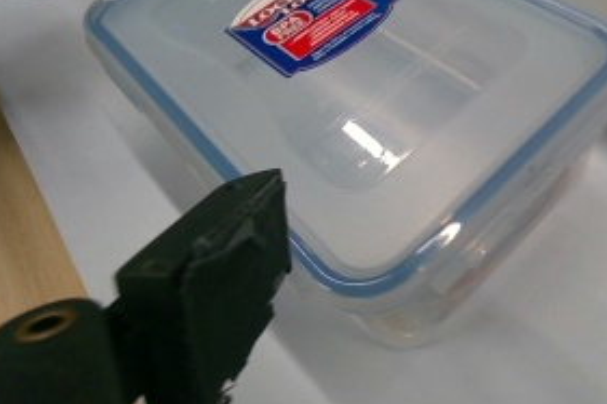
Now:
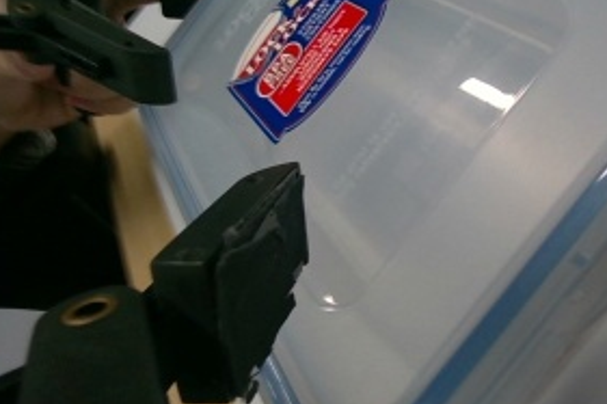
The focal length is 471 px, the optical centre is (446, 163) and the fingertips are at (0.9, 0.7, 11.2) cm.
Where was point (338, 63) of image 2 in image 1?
[350, 33]
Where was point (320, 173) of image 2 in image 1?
[339, 103]
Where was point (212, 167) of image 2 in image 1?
[198, 89]
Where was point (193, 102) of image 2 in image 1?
[170, 36]
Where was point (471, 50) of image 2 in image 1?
[456, 50]
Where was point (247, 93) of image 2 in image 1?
[251, 39]
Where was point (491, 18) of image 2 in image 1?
[472, 32]
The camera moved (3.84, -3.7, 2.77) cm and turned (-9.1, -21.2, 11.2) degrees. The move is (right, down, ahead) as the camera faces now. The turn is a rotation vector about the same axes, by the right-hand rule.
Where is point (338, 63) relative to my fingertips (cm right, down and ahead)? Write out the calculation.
Same point in image 1: (350, 33)
Lens distortion: small
With the camera's turn undone = (350, 33) rotated by (9.1, 21.2, -11.2) degrees = (493, -44)
Disparity in x = 493 - 338 = 155 px
Pixels from centre = 493 - 446 = 47 px
Depth = (focal length · move right - pixels from centre · move ahead) / disparity = (471 · 3.84 - 47 · 2.77) / 155 = (1808.64 - 130.19) / 155 = 1678.45 / 155 = 10.8 cm
Right of the camera = (x - centre x) · depth / focal length = (338 - 446) · 10.8 / 471 = -2.5 cm
Down from the camera = (y - centre y) · depth / focal length = (63 - 163) · 10.8 / 471 = -2.3 cm
Offset = (right, down, depth) - fingertips = (-2.5, -2.3, 10.8) - (0.9, 0.7, 11.2) = (-3.4, -3.0, -0.4) cm
If I closed now, would that point be between the fingertips? no
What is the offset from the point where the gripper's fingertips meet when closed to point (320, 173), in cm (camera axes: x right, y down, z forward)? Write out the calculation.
Same point in image 1: (339, 103)
Lens distortion: small
With the camera's turn undone = (339, 103) rotated by (9.1, 21.2, -11.2) degrees = (497, 32)
Disparity in x = 497 - 320 = 177 px
Pixels from centre = 497 - 446 = 51 px
Depth = (focal length · move right - pixels from centre · move ahead) / disparity = (471 · 3.84 - 51 · 2.77) / 177 = (1808.64 - 141.27) / 177 = 1667.37 / 177 = 9.4 cm
Right of the camera = (x - centre x) · depth / focal length = (320 - 446) · 9.4 / 471 = -2.5 cm
Down from the camera = (y - centre y) · depth / focal length = (173 - 163) · 9.4 / 471 = 0.2 cm
Offset = (right, down, depth) - fingertips = (-2.5, 0.2, 9.4) - (0.9, 0.7, 11.2) = (-3.4, -0.5, -1.8) cm
If I closed now, would that point be between the fingertips? maybe
